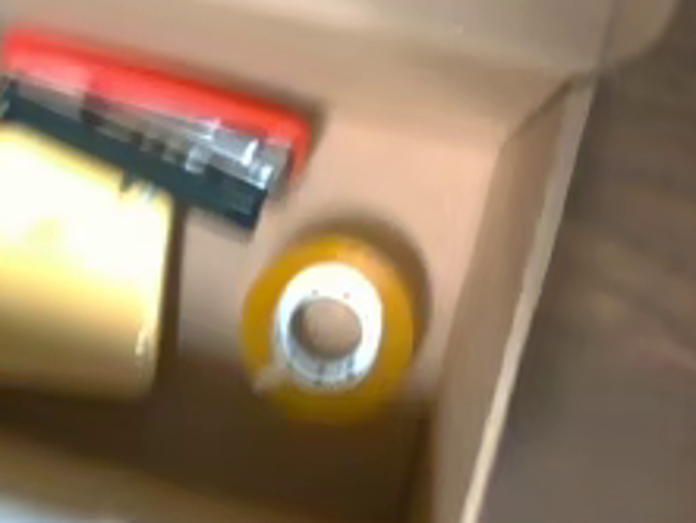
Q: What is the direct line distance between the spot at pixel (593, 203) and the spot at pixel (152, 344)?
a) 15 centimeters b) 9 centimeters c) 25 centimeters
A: a)
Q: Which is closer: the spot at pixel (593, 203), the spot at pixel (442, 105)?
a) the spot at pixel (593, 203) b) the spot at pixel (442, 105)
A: b)
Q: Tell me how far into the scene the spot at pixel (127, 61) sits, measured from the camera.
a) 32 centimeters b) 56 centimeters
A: a)
